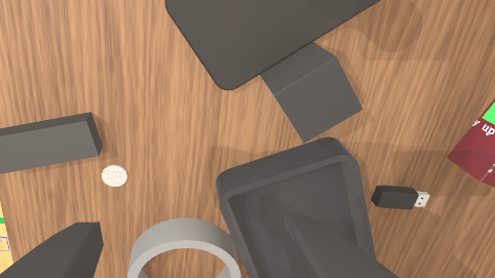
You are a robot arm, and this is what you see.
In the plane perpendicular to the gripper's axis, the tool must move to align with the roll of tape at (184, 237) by 0.8 cm left and 10.4 cm down.
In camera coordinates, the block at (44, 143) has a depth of 22.6 cm.
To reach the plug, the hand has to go right.
